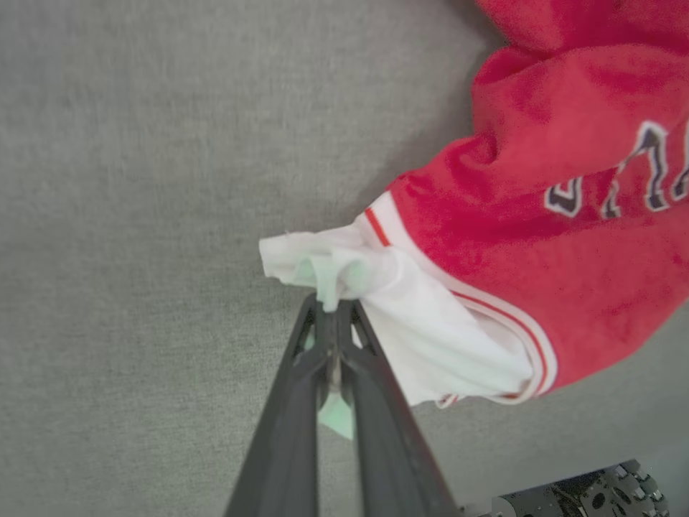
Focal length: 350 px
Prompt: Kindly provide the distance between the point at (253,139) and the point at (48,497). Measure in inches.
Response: 8.0

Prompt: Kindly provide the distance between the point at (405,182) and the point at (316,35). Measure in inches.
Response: 3.1

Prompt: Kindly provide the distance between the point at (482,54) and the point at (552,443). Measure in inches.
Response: 8.8

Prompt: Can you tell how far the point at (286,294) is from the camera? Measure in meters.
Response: 0.164

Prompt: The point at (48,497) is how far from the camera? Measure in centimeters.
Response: 16.4

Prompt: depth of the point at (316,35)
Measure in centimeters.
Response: 15.7

